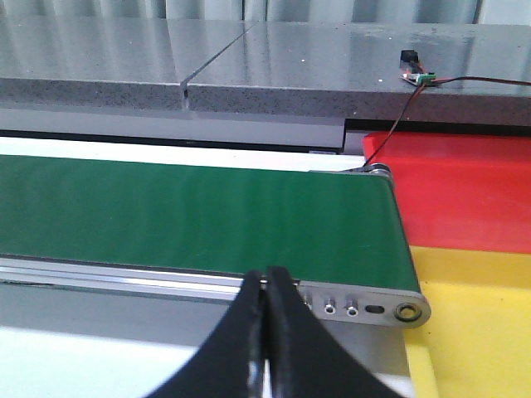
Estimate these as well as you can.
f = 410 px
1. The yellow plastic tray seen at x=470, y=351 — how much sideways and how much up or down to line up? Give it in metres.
right by 0.144 m; down by 0.140 m
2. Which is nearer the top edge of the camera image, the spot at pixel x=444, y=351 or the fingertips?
the fingertips
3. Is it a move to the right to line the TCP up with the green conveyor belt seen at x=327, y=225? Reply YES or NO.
YES
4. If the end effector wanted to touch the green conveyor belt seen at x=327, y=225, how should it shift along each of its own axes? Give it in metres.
right by 0.045 m; down by 0.065 m; forward by 0.184 m
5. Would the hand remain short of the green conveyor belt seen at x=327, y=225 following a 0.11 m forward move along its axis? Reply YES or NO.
YES
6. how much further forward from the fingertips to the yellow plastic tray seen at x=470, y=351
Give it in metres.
0.137 m
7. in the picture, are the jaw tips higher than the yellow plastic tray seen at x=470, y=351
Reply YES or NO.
YES
